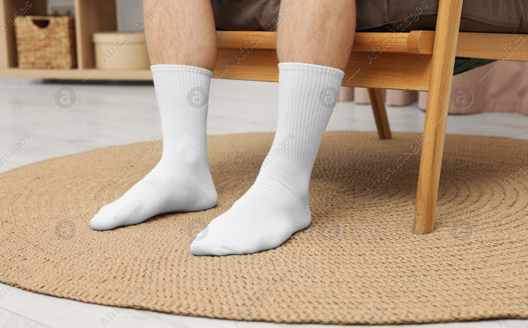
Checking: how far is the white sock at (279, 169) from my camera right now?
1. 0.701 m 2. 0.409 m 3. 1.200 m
3

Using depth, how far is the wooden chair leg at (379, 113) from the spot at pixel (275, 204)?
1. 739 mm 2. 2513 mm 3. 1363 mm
1

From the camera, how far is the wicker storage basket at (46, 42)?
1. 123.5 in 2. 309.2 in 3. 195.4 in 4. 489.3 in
1

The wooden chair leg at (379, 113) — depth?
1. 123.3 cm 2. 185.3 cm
2

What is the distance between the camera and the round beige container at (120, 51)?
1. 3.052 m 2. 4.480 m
1

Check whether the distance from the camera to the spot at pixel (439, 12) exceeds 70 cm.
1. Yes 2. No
1

